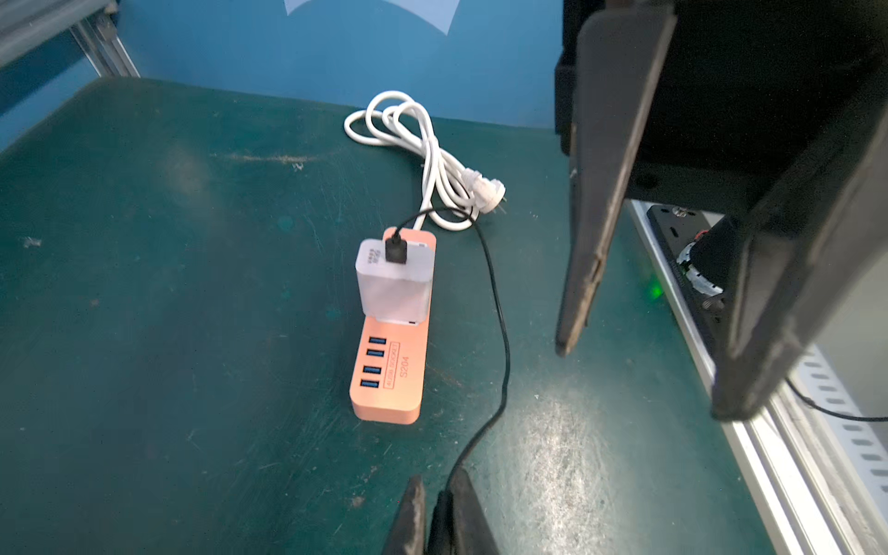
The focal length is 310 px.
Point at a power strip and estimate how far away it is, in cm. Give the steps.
Pixel: (390, 363)
Edges: (355, 362), (424, 370)
Span in the image = sqrt((424 - 355)^2 + (370 - 362)^2) = 69 px
Actual span: about 4.8 cm
Depth = focal length * actual span / span in the image = 310 * 4.8 / 69 = 21.6 cm
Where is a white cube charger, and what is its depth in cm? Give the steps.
Pixel: (396, 286)
Edges: (357, 277), (431, 285)
Span in the image = sqrt((431 - 357)^2 + (285 - 277)^2) = 74 px
Actual span: about 4.9 cm
Depth = focal length * actual span / span in the image = 310 * 4.9 / 74 = 20.5 cm
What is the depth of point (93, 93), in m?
0.382
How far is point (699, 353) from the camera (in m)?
0.284
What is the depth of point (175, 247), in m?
0.281
